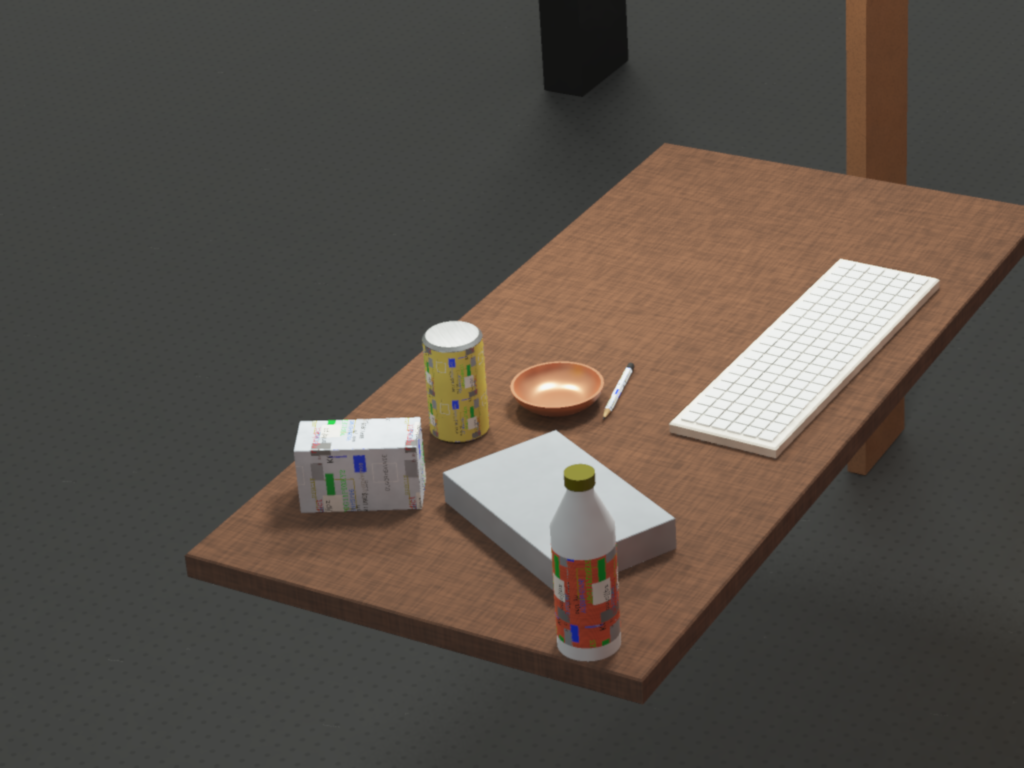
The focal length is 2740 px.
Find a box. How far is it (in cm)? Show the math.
Location: (360, 465)
Endpoints: (296, 467), (423, 463)
Size in the image = √((423 − 296)² + (467 − 463)²) = 127 px
Actual size ≈ 13.4 cm
Distance = focal length × actual size ÷ size in the image = 2740 × 13.4 ÷ 127 = 289.1 cm
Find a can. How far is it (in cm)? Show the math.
Location: (456, 382)
Endpoints: (451, 322), (461, 443)
Size in the image = √((461 − 451)² + (443 − 322)²) = 121 px
Actual size ≈ 13.3 cm
Distance = focal length × actual size ÷ size in the image = 2740 × 13.3 ÷ 121 = 301.2 cm
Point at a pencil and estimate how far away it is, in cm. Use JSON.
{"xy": [618, 389], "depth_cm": 308.3}
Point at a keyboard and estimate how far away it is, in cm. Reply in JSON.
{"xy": [804, 358], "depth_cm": 310.0}
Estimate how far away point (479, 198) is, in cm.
538.0
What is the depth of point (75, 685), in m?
4.023
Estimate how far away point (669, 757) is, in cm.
378.4
